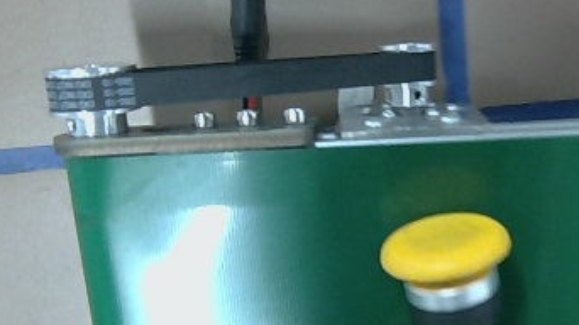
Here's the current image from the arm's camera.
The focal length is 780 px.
the yellow button near (439,251) depth	245 mm
the yellow button near (439,251) max extent	41 mm
